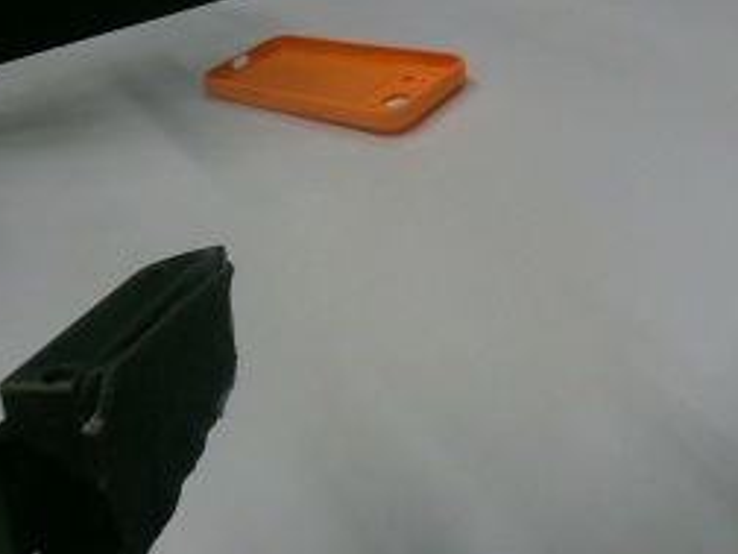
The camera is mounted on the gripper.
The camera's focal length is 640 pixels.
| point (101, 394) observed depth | 6.8 cm. |
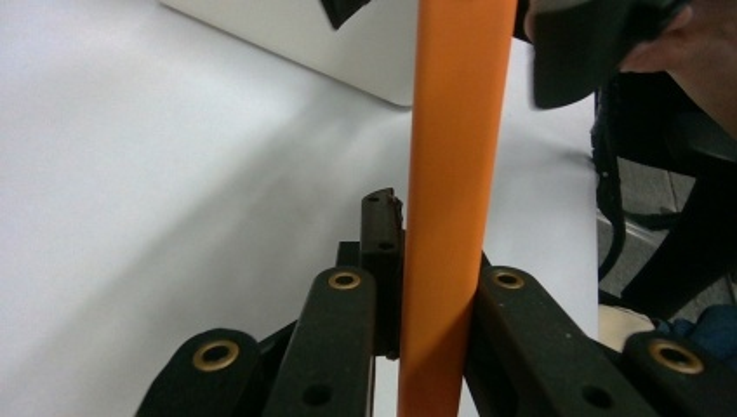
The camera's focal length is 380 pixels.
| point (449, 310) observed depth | 7.2 cm. |
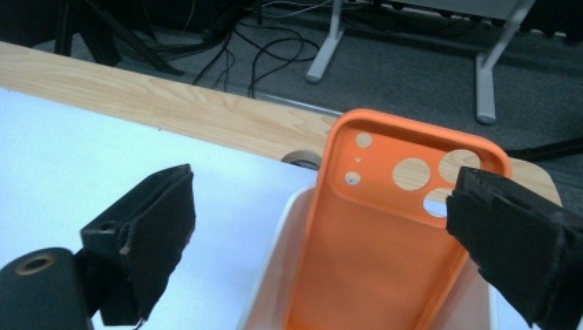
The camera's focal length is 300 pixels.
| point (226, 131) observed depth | 33.8 cm. |
